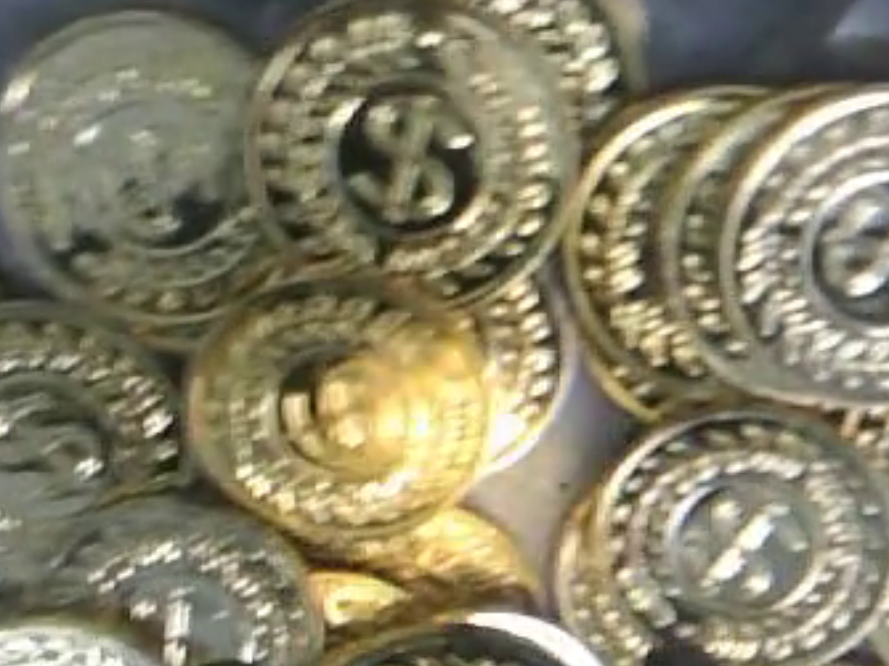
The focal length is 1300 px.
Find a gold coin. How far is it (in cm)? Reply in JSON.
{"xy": [341, 401], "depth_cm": 14.5}
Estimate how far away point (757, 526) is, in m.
0.149
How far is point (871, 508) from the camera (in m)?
0.148
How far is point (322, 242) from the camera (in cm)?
14.0
